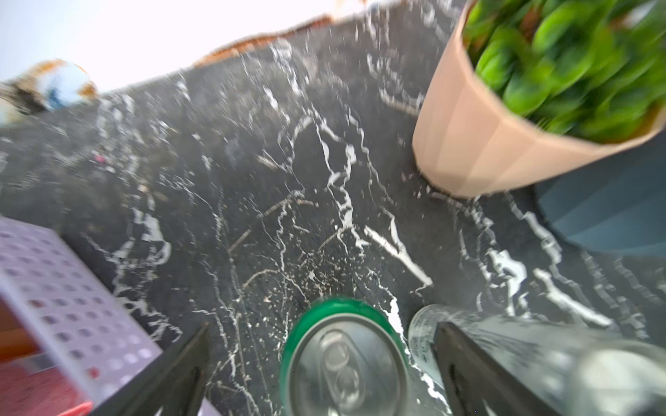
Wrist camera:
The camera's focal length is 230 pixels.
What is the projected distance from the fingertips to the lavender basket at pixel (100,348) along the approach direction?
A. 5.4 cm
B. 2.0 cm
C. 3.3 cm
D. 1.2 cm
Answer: C. 3.3 cm
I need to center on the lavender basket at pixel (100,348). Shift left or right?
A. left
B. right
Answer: A. left
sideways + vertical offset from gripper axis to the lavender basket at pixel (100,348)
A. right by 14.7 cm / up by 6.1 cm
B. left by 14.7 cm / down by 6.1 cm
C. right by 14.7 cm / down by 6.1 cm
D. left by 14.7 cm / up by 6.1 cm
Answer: B. left by 14.7 cm / down by 6.1 cm
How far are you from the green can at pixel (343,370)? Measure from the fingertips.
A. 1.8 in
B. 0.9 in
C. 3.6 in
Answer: B. 0.9 in
